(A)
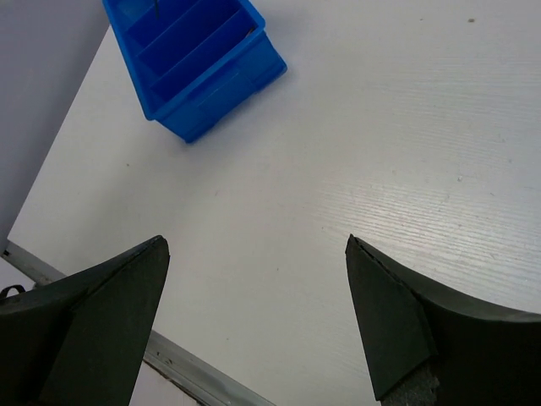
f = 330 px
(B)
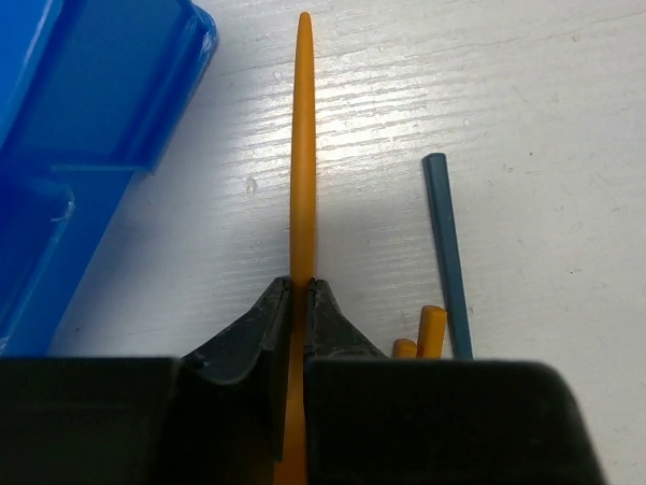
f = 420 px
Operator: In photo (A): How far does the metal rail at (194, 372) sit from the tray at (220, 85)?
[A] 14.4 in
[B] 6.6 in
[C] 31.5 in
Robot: [A]
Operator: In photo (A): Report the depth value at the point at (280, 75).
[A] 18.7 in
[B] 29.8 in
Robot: [A]
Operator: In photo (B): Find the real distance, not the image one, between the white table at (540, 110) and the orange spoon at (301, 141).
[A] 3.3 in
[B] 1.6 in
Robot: [A]
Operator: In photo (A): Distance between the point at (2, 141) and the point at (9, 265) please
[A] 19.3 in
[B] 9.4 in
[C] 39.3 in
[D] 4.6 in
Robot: [B]
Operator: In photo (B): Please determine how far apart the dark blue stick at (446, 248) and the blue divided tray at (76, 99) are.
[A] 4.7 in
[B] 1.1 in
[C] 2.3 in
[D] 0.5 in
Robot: [A]
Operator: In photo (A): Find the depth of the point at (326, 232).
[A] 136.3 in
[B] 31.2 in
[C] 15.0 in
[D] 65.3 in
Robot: [C]
